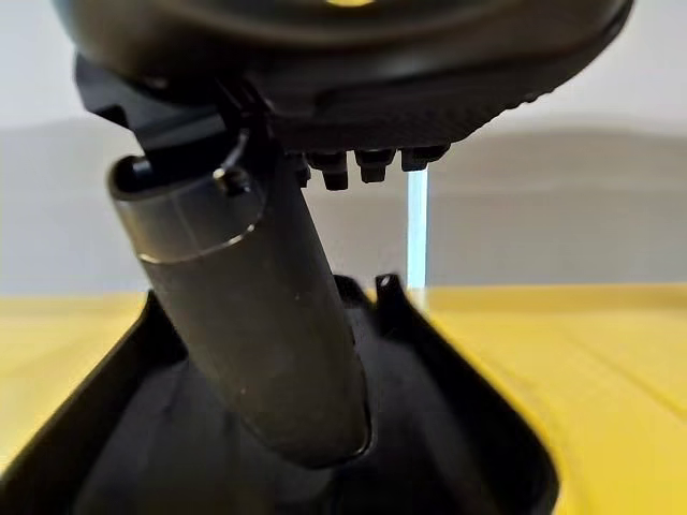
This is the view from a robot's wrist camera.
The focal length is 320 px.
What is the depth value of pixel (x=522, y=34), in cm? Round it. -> 5
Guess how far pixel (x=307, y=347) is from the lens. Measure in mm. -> 74
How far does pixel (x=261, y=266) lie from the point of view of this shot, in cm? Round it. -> 6
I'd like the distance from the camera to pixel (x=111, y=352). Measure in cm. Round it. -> 17
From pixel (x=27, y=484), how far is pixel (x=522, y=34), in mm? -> 188
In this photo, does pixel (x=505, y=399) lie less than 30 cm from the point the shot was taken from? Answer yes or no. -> Yes.
